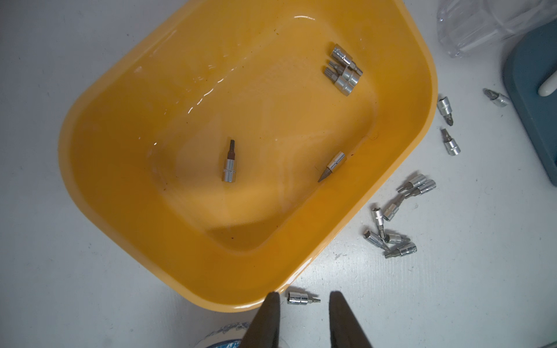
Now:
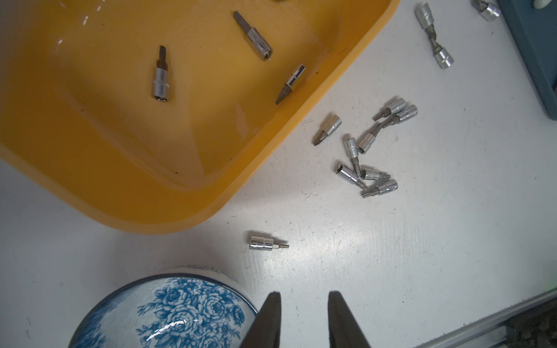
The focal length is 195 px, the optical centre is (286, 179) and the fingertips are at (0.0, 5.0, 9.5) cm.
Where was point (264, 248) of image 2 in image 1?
[300, 303]
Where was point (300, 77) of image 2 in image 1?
[340, 162]
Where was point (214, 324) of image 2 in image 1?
out of view
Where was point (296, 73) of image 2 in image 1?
[337, 160]
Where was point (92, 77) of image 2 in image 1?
[175, 164]
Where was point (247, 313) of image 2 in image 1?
out of view
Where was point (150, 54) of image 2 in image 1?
[222, 145]
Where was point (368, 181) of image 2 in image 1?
[391, 244]
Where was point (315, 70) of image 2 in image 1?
[351, 153]
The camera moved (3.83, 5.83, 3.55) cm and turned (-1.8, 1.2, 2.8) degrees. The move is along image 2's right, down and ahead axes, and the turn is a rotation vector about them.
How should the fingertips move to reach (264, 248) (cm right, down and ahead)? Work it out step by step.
Same point in image 1: (300, 303)
Lens distortion: small, but non-square pixels can throw off triangulation
Depth by eye: about 18.2 cm
Right of the camera: about -2.1 cm
Down from the camera: about 6.0 cm
From the fingertips = (right, down, depth) - fingertips = (-2.1, 6.0, 18.2) - (0.0, 5.0, 9.5) = (-2.1, 1.0, 8.7) cm
Between the fingers? no
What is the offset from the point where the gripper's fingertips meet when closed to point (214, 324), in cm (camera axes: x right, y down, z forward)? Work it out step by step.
Same point in image 1: out of view, so can't triangulate
Depth by eye: about 17.4 cm
Right of the camera: about -6.5 cm
Down from the camera: about 12.1 cm
From the fingertips = (right, down, depth) - fingertips = (-6.5, 12.1, 17.4) - (0.0, 5.0, 9.5) = (-6.5, 7.1, 7.9) cm
Between the fingers? no
